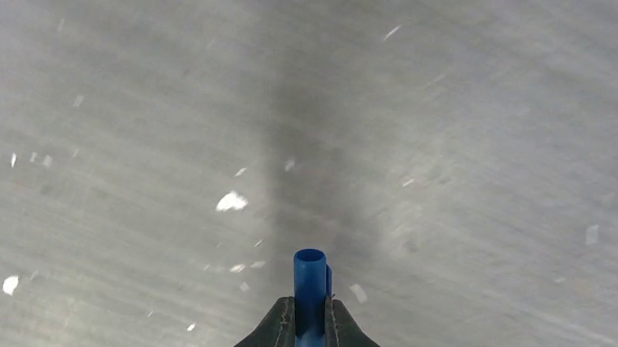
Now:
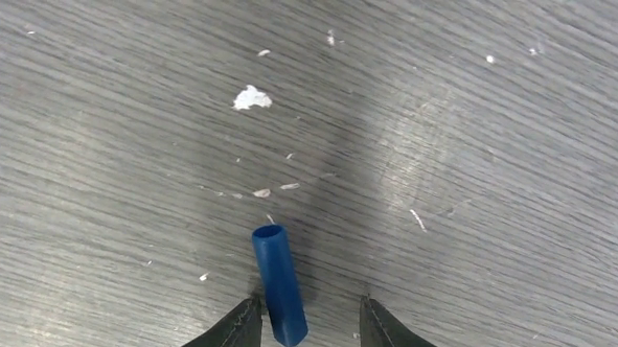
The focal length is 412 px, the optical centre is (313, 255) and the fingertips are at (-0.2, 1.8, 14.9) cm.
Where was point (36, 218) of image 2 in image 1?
[65, 278]
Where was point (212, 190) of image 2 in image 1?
[200, 265]
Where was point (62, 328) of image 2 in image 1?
out of view
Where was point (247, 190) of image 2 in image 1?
[227, 265]
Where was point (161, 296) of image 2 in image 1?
[158, 339]
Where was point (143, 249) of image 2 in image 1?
[146, 303]
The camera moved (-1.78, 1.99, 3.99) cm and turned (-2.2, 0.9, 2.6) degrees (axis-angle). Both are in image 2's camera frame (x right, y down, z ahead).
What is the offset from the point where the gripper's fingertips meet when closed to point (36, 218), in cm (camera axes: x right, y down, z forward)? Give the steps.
Same point in image 1: (65, 278)
Lens distortion: small
Corrected for the turn = (65, 278) rotated by (2.2, -0.9, -2.6) degrees = (58, 274)
Disparity in y = 274 - 218 = 56 px
Pixels from centre = 274 - 255 = 19 px
Depth = (focal length · move down - pixels from centre · move ahead) / disparity = (412 · 1.99 - 19 · 3.99) / 56 = (819.88 - 75.81) / 56 = 744.07 / 56 = 13.3 cm
Right of the camera ≈ -9.1 cm
Down from the camera ≈ -1.2 cm
Offset = (right, down, depth) - fingertips = (-9.1, -1.2, 13.3) - (-0.2, 1.8, 14.9) = (-8.9, -3.0, -1.6) cm
Between the fingers? no
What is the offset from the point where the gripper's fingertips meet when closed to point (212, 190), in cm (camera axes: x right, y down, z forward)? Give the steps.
Same point in image 1: (200, 265)
Lens distortion: small
Corrected for the turn = (200, 265) rotated by (2.2, -0.9, -2.6) degrees = (193, 254)
Disparity in y = 254 - 190 = 64 px
Pixels from centre = 254 - 255 = -1 px
Depth = (focal length · move down - pixels from centre · move ahead) / disparity = (412 · 1.99 - (-1) · 3.99) / 64 = (819.88 - (-3.99)) / 64 = 823.87 / 64 = 12.9 cm
Right of the camera = (x - centre x) · depth / focal length = (212 - 313) · 12.9 / 412 = -3.2 cm
Down from the camera = (y - centre y) · depth / focal length = (190 - 255) · 12.9 / 412 = -2.0 cm
Offset = (right, down, depth) - fingertips = (-3.2, -2.0, 12.9) - (-0.2, 1.8, 14.9) = (-3.0, -3.8, -2.0) cm
Between the fingers? no
